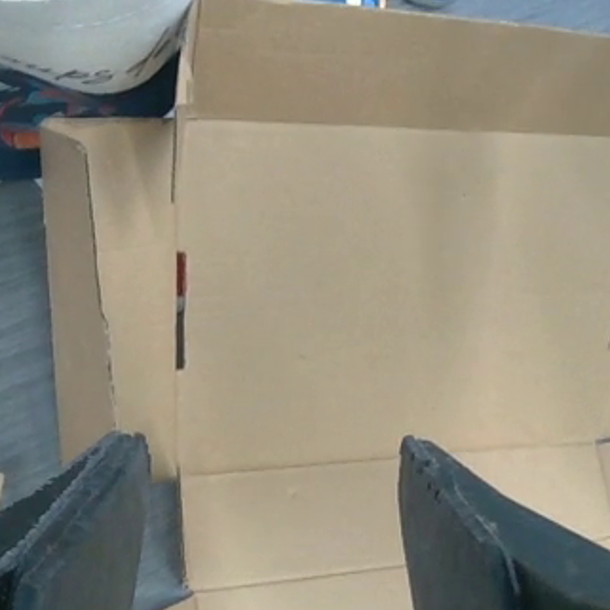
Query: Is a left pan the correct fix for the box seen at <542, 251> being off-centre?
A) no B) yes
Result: A
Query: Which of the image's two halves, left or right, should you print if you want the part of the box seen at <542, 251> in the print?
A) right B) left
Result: A
